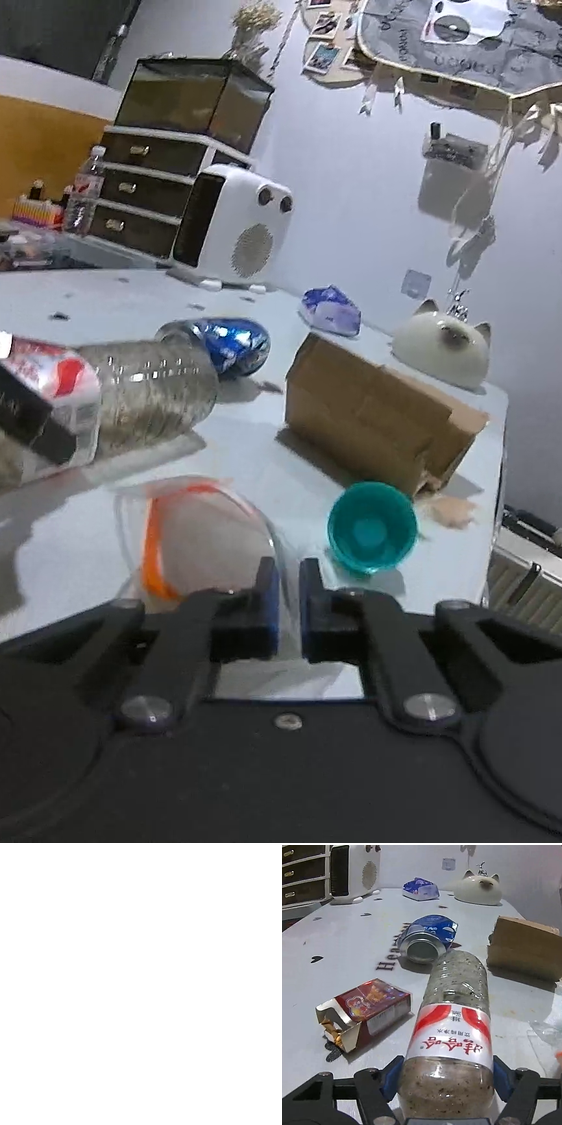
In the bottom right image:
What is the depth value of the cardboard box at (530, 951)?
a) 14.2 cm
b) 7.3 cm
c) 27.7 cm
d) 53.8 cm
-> c
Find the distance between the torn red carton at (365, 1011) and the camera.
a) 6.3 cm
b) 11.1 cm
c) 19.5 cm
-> c
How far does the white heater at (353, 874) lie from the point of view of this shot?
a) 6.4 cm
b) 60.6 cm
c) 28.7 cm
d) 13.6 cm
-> b
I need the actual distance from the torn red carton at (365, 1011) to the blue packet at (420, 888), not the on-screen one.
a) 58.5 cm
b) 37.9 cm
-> a
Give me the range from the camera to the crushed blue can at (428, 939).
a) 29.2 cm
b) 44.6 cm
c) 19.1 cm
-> a
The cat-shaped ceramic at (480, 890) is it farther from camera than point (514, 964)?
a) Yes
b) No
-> a
